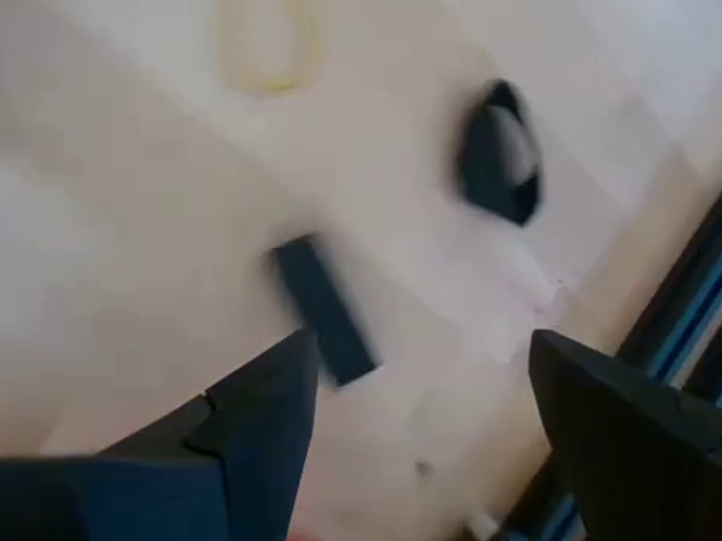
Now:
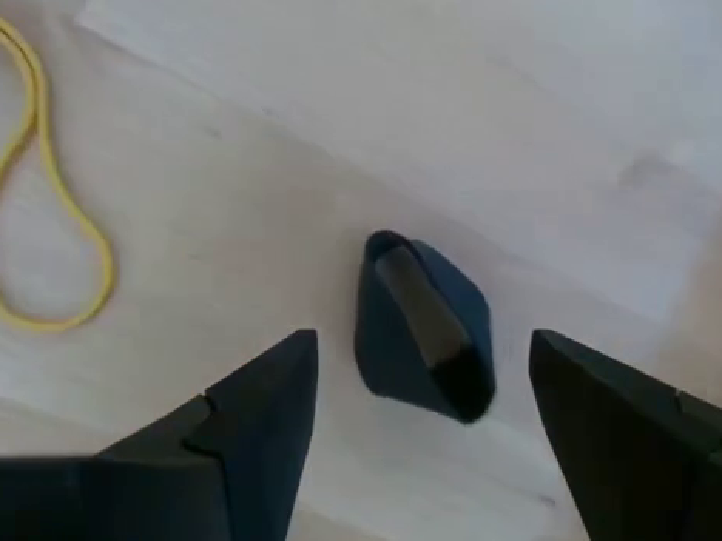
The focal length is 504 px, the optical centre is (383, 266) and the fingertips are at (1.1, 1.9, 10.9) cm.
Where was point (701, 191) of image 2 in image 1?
[660, 130]
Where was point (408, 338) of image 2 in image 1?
[497, 162]
